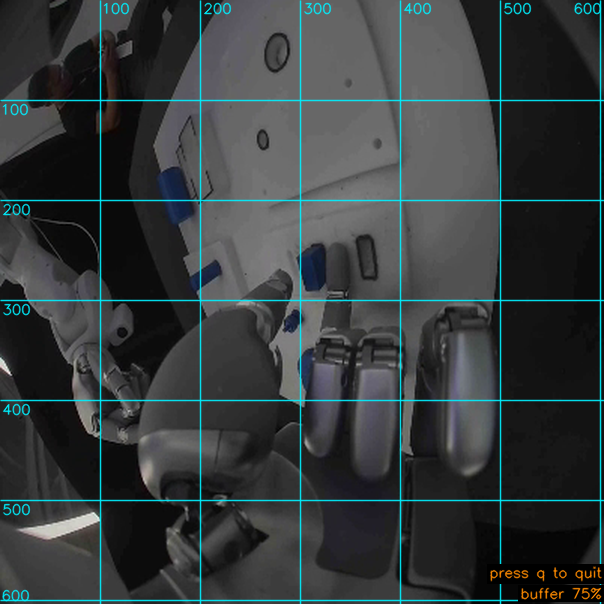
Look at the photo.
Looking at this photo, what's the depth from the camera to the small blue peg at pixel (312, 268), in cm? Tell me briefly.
Around 13.3 centimetres.

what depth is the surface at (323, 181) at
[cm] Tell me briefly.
Close to 11.7 centimetres.

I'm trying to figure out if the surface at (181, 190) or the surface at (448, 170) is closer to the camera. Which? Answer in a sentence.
That would be the surface at (448, 170).

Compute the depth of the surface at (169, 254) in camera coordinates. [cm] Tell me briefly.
Around 41.1 centimetres.

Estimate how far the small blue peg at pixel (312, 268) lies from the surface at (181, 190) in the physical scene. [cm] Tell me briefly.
Straight line: 20.9 centimetres.

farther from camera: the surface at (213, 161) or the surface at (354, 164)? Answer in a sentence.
The surface at (213, 161) is the more distant one.

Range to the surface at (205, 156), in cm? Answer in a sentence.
It's roughly 16.3 centimetres from the lens.

